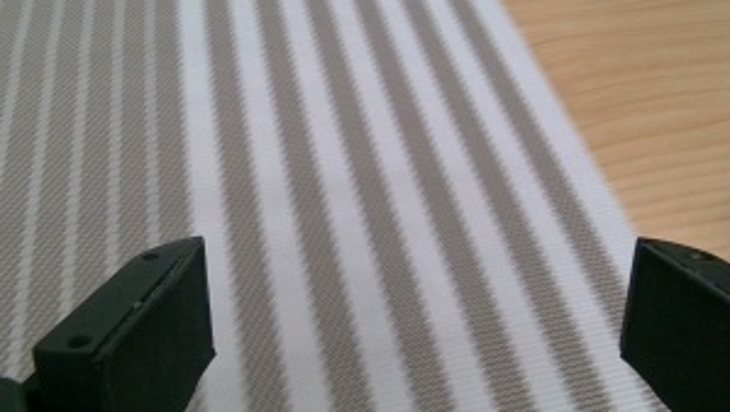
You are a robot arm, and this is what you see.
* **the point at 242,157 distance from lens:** 19.3 cm
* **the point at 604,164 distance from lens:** 20.5 cm
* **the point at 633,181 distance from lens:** 20.1 cm
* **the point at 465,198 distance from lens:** 19.0 cm
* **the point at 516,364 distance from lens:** 15.5 cm
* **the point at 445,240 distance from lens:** 17.9 cm
